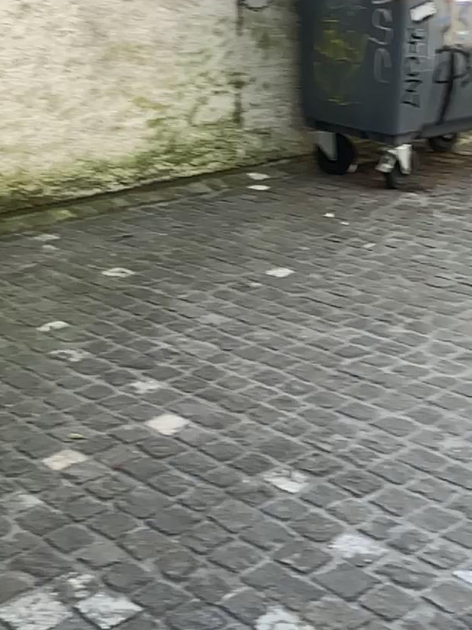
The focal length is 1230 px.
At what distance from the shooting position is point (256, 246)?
15.2ft

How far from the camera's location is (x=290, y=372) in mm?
3453

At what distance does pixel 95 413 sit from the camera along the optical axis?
3.18 metres

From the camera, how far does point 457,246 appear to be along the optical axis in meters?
4.66

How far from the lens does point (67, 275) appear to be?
4279 mm

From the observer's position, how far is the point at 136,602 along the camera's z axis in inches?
93.2

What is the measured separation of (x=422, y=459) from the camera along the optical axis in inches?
116

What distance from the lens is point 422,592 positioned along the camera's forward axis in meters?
2.41
